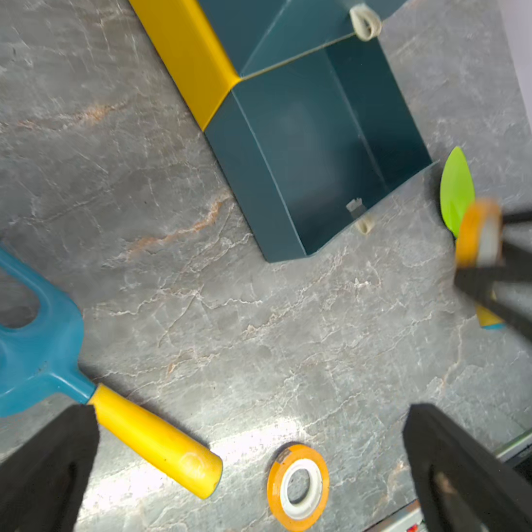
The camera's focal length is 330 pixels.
Depth to the yellow handle at (161,443), please. Use a full sentence.
The picture puts the yellow handle at (161,443) at a depth of 21.0 centimeters.
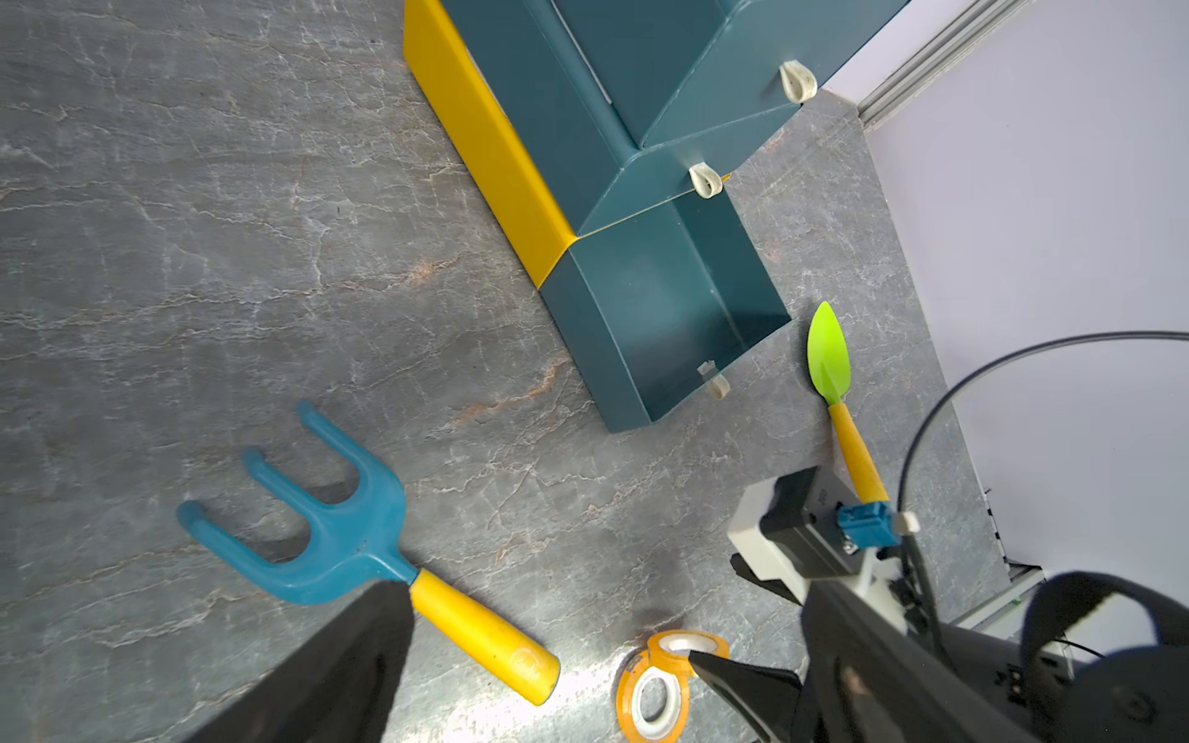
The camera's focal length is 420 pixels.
Depth to the yellow handle at (522,664), please. Use a full sentence.
The picture puts the yellow handle at (522,664) at a depth of 23.7 centimeters.
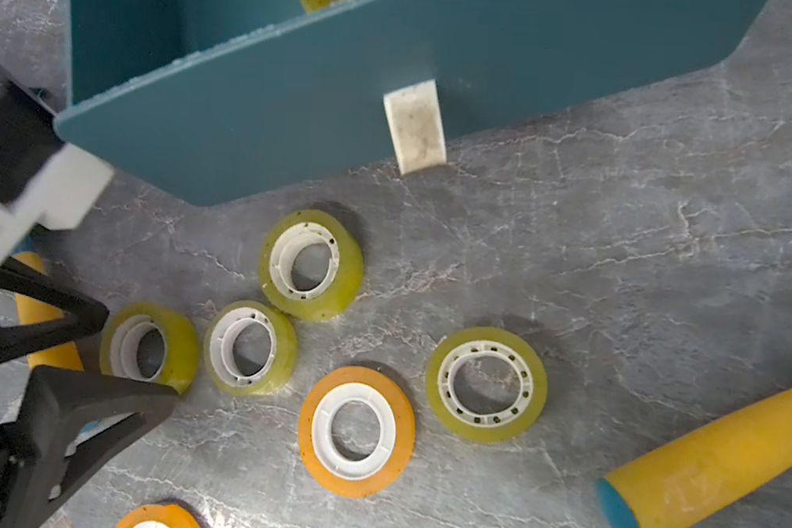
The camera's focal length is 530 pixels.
Depth to the yellow-green tape roll at (307,228), please. Use a full sentence.
The picture puts the yellow-green tape roll at (307,228) at a depth of 25.3 centimeters.
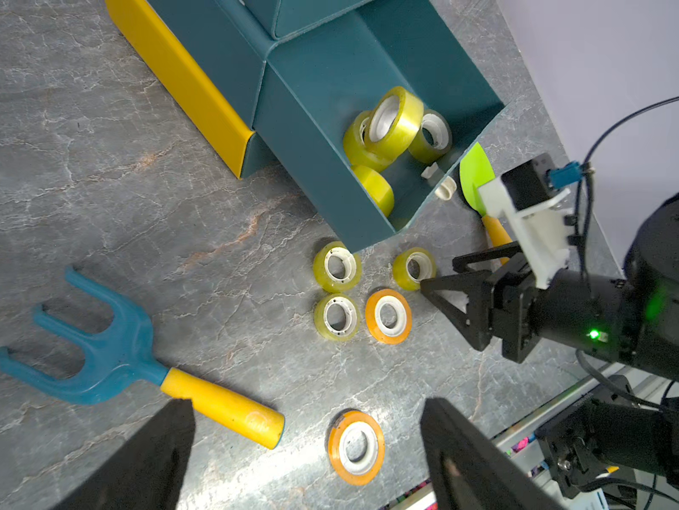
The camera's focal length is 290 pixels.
Depth to the yellow handle at (246,417), please. Use a full sentence.
The picture puts the yellow handle at (246,417) at a depth of 22.5 centimeters.
